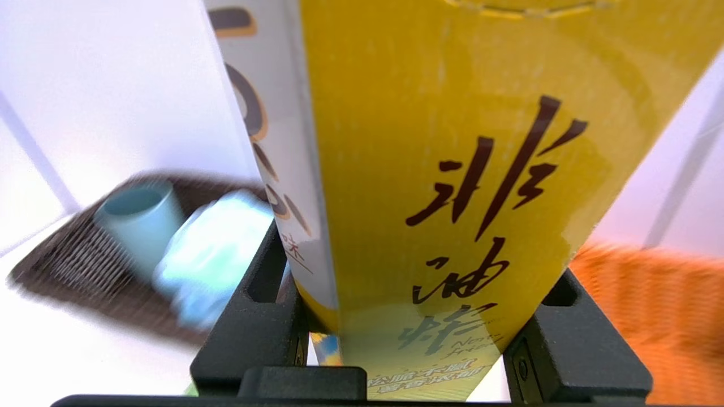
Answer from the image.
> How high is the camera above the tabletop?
The camera is at 33.4 cm.
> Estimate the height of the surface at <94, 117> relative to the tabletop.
Its height is 18.7 cm.
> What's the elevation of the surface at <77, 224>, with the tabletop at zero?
It's 8.8 cm up.
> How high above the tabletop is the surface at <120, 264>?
It's 4.4 cm up.
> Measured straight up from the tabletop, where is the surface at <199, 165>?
It's 13.0 cm up.
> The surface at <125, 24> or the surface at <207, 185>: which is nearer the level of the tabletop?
It's the surface at <207, 185>.
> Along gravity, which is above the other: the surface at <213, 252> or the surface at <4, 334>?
It's the surface at <213, 252>.
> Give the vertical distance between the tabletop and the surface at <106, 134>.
Its height is 16.3 cm.
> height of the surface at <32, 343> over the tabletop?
It's 0.0 cm up.
